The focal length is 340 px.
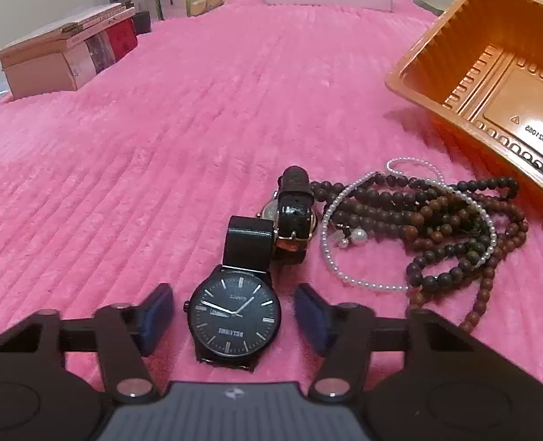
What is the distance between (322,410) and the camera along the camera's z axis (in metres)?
0.056

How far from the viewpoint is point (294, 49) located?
17.32 inches

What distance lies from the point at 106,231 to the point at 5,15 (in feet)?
4.369

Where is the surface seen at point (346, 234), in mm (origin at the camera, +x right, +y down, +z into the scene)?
(41, 7, 182)

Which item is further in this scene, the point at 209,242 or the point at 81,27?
the point at 81,27

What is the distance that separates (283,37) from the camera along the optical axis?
0.490 metres

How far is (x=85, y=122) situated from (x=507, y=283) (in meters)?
0.386

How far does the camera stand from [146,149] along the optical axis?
0.257m

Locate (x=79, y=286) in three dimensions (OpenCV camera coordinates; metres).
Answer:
(-0.104, 0.037, 0.161)

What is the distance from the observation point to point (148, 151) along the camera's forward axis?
255mm

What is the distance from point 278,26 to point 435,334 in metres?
0.614

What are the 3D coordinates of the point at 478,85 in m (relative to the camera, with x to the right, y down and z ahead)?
(0.216, -0.134, 0.280)

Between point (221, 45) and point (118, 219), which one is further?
point (221, 45)

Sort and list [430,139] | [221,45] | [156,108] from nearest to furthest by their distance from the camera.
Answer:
[430,139] < [156,108] < [221,45]

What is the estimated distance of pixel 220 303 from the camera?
0.133m

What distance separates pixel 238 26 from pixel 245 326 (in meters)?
0.598

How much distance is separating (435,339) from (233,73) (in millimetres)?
365

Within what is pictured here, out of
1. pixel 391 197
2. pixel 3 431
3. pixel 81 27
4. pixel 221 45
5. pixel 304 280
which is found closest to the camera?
pixel 3 431

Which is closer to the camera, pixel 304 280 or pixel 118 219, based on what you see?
pixel 304 280

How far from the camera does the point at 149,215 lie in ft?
0.660

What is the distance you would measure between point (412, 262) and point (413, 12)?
88.4cm

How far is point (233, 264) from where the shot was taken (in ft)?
0.489

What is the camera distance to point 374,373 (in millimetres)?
125
